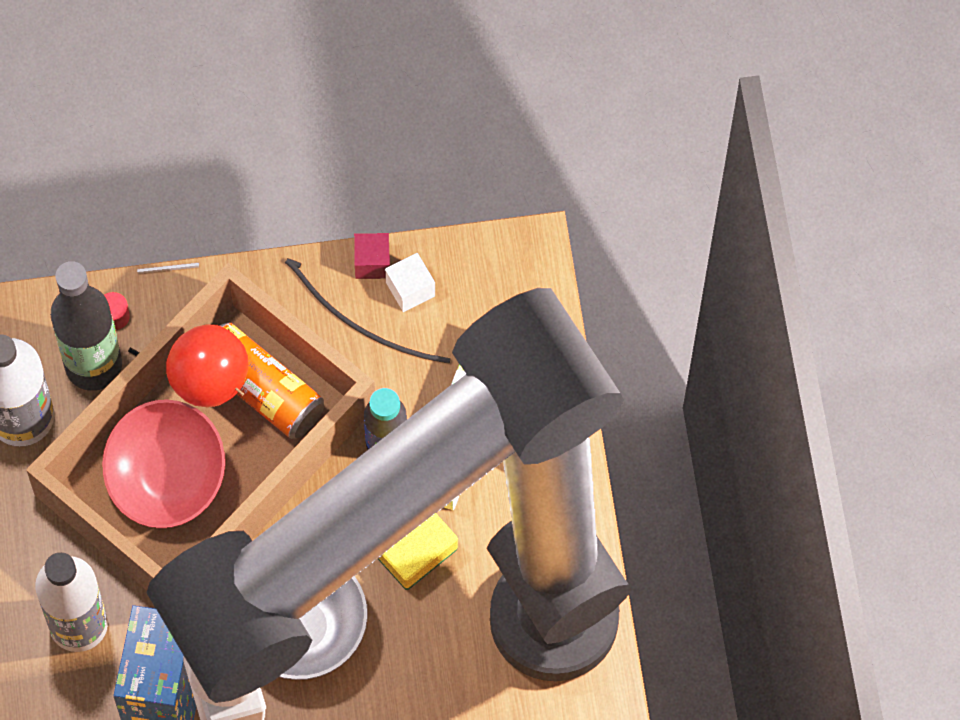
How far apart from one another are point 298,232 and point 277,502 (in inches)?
36.30

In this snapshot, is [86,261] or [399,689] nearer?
[399,689]

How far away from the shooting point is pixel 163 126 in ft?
14.611

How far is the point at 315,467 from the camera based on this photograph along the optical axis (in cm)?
355.9

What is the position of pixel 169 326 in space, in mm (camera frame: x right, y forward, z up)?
(-316, 3549, 34)

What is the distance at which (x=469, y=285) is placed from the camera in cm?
365.0

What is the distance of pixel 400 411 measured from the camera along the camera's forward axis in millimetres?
3495

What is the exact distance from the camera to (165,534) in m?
3.541

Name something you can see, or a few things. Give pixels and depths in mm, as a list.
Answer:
- bowl (163, 463): 3555 mm
- cube (371, 255): 3623 mm

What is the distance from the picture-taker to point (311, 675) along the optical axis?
3.446 m

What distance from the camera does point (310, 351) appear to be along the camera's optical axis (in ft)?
11.685

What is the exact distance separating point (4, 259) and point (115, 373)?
2.726 ft

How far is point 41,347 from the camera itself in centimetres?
362.0

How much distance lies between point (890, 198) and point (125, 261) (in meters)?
0.971

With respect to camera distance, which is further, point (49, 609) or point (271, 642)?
point (49, 609)

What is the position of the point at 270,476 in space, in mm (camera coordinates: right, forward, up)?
(-210, 3489, -117)

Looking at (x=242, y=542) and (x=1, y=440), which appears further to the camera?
(x=1, y=440)

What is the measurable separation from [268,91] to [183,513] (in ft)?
3.509
